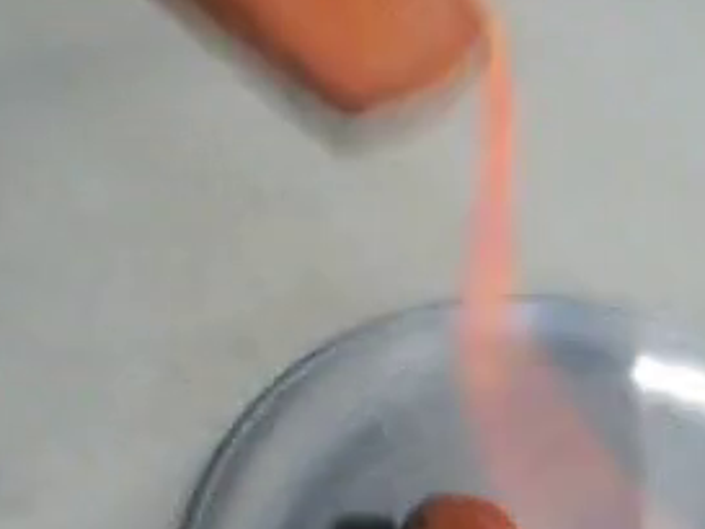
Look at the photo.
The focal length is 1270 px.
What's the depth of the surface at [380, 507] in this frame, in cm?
About 34.9 centimeters.
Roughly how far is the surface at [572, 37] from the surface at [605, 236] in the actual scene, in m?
About 0.112 meters.
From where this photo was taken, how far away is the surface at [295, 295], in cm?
About 39.7 centimeters.
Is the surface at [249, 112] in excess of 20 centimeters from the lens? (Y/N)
Y.
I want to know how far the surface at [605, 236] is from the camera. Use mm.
About 442 millimeters.
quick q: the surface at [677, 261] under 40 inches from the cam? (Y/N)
Y.
